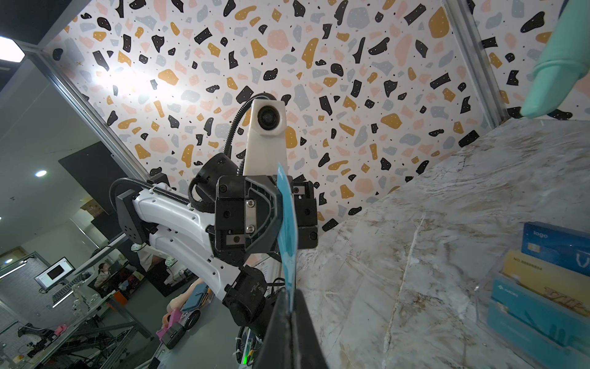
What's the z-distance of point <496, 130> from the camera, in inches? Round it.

It's 22 inches away.

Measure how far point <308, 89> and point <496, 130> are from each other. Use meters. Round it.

They're about 0.52 meters apart.

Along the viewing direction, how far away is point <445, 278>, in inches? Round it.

13 inches or so.

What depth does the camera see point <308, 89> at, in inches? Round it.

Point <308, 89> sits about 25 inches away.

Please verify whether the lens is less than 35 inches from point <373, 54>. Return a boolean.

True

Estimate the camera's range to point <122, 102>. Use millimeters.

About 676 millimeters.

